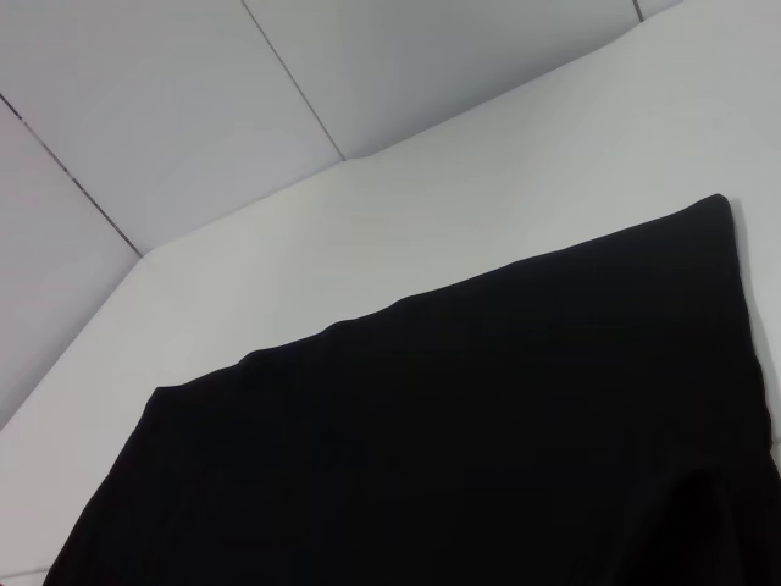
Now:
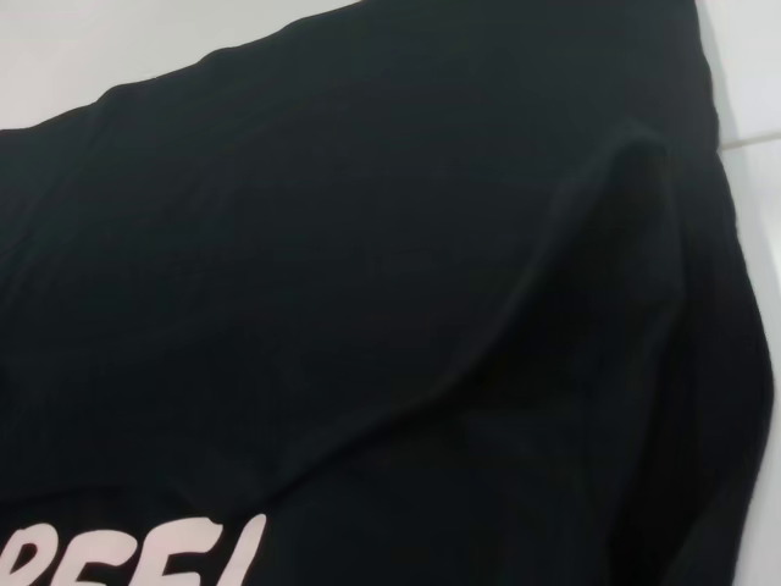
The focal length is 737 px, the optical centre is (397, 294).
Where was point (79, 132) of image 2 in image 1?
[220, 396]
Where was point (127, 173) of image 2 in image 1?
[260, 438]
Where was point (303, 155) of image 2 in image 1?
[410, 428]
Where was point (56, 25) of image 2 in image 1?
[201, 293]
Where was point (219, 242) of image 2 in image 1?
[339, 511]
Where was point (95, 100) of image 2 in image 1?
[234, 366]
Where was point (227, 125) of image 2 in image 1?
[345, 394]
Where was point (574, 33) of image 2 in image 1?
[642, 324]
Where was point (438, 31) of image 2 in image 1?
[524, 315]
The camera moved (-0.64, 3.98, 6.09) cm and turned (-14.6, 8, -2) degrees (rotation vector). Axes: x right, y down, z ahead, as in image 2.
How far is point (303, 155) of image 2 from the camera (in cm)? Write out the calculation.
Same point in image 1: (410, 428)
Lens distortion: small
With the camera's turn undone = (410, 428) rotated by (14.6, -8, 2) degrees = (305, 237)
Parallax in y = 237 - 155 = 82 px
Pixels from centre = 237 - 294 = -57 px
Depth = (focal length * move down - pixels from centre * move ahead) / parallax = (737 * 3.98 - (-57) * 6.09) / 82 = (2933.26 - (-347.13)) / 82 = 3280.39 / 82 = 40.0 cm
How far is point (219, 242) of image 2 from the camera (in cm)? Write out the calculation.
Same point in image 1: (339, 511)
Lens distortion: small
With the camera's turn undone = (339, 511) rotated by (14.6, -8, 2) degrees = (233, 316)
Parallax in y = 316 - 242 = 74 px
Pixels from centre = 316 - 294 = 22 px
Depth = (focal length * move down - pixels from centre * move ahead) / parallax = (737 * 3.98 - 22 * 6.09) / 74 = (2933.26 - 133.98) / 74 = 2799.28 / 74 = 37.8 cm
